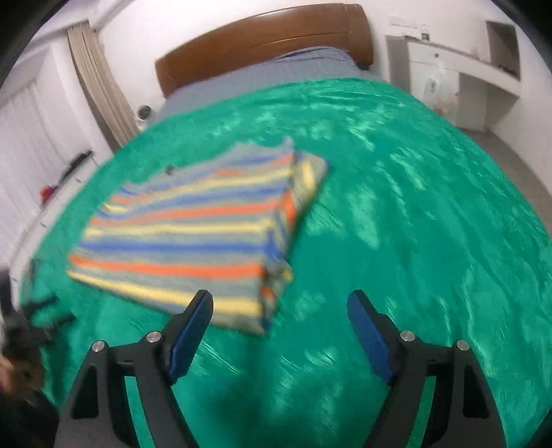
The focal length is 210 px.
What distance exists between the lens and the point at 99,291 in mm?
193

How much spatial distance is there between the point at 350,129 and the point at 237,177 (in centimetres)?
20.1

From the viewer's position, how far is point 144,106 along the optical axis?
4.987 feet

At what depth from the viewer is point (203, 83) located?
1.193 meters

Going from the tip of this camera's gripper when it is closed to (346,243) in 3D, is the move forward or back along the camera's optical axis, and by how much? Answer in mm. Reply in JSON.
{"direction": "forward", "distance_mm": 38}

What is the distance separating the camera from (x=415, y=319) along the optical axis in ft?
0.368

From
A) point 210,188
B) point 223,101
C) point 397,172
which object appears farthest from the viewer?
point 223,101

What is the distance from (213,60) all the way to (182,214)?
5.509 feet

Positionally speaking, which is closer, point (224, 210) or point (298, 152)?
point (224, 210)

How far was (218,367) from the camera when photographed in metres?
0.119

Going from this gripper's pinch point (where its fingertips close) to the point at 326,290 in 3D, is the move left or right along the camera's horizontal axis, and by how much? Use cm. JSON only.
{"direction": "right", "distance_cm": 3.3}

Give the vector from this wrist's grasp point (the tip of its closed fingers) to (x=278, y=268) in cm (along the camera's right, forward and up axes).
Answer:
(-0.1, 3.2, 1.2)

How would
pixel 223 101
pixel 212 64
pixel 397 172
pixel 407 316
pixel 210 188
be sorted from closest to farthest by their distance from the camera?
1. pixel 407 316
2. pixel 397 172
3. pixel 210 188
4. pixel 223 101
5. pixel 212 64

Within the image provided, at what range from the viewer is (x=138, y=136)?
0.961 metres

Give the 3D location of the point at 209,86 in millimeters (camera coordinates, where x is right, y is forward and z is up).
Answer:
(-473, 1132, 1025)

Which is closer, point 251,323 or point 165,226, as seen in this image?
point 251,323

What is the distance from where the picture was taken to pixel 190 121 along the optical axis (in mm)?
693

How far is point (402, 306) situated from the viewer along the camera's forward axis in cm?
12.2

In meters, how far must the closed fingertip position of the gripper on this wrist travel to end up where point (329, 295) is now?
0.037

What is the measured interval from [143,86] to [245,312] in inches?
97.06

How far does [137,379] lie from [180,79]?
6.628 feet

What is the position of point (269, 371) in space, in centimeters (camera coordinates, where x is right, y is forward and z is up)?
(-0.5, 11.3, -8.5)

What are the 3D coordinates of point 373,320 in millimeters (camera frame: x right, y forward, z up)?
(40, 79, -36)

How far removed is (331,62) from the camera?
891 mm

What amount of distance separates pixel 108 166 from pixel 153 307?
3.045 feet

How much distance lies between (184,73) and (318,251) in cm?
193.4
